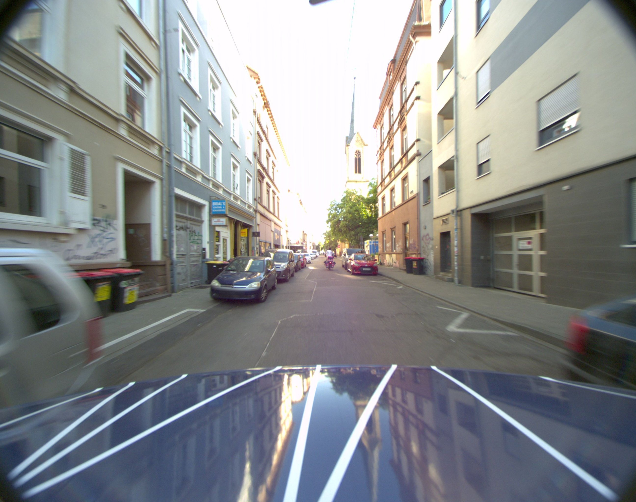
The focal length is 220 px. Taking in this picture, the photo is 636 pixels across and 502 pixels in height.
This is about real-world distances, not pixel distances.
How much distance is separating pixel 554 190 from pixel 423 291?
5093 mm

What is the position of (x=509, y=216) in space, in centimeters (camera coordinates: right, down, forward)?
(709, -136, 832)

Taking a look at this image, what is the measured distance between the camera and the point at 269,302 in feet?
25.7

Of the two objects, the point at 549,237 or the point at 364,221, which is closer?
the point at 549,237

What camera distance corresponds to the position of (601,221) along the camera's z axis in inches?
195

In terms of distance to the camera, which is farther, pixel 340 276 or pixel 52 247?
pixel 340 276

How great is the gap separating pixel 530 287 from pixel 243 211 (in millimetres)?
16044

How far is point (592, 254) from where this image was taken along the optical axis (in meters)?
5.14

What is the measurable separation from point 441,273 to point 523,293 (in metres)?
4.02

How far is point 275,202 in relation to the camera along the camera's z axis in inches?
1056

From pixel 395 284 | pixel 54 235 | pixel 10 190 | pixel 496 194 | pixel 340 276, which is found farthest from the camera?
pixel 340 276

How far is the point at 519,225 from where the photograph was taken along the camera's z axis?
363 inches

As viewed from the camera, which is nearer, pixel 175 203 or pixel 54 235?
pixel 54 235

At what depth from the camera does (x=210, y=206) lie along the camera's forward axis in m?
10.8

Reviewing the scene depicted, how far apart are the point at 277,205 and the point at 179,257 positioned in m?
19.7

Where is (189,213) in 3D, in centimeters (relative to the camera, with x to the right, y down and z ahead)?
(-561, -171, 966)

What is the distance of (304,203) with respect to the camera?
66640mm

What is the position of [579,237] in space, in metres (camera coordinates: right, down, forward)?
(6.30, -0.40, 5.41)

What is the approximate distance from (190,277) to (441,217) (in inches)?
489

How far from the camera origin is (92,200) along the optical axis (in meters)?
5.46

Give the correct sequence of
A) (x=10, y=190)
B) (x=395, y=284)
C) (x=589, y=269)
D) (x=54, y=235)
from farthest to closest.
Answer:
(x=395, y=284), (x=10, y=190), (x=589, y=269), (x=54, y=235)

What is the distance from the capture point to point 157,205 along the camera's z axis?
24.8 feet

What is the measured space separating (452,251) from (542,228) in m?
3.59
